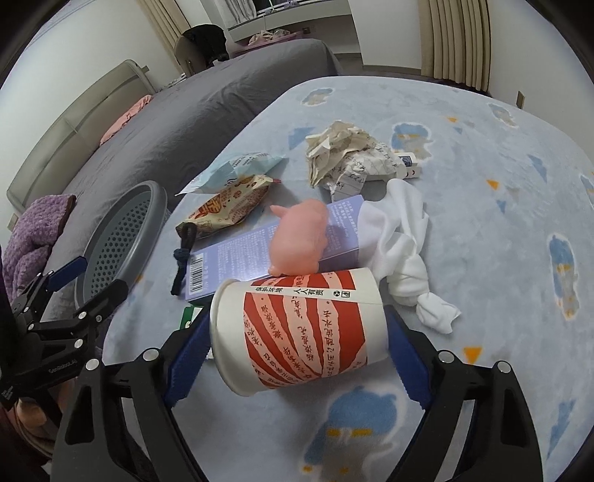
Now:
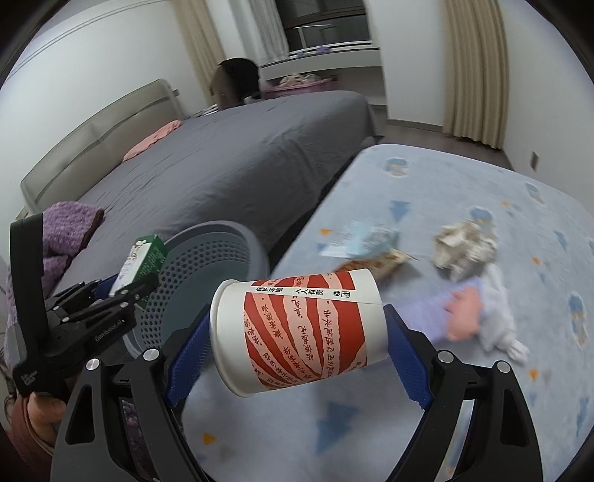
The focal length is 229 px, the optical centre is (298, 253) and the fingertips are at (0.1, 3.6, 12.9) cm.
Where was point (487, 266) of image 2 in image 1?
[389, 184]
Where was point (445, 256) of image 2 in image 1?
[315, 172]
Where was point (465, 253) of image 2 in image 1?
[344, 166]
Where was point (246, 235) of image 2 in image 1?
[152, 190]
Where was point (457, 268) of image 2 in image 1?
[331, 187]
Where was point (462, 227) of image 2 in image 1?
[330, 132]
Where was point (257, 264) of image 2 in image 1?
[150, 214]
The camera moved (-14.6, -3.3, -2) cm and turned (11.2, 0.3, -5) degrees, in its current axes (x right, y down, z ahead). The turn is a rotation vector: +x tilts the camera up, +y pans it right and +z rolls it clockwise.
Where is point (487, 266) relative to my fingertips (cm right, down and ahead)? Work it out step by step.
Same point in image 1: (389, 184)
Lens distortion: too large to triangulate
Depth ≈ 20.3 cm
Right of the camera ≈ 22.5 cm
Down from the camera ≈ 1.6 cm
From the fingertips = (right, down, depth) − fingertips = (22.5, 1.6, 20.3) − (0.1, 3.6, 12.9) = (22.4, -2.0, 7.4) cm
Between the fingers? no
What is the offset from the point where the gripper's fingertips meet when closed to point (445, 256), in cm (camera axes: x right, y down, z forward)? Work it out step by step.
Same point in image 1: (315, 172)
Lens distortion: too large to triangulate
Depth ≈ 21.8 cm
Right of the camera ≈ 16.5 cm
Down from the camera ≈ 0.3 cm
From the fingertips = (right, down, depth) − fingertips = (16.5, 0.3, 21.8) − (0.1, 3.6, 12.9) = (16.4, -3.3, 8.9) cm
Between the fingers? no
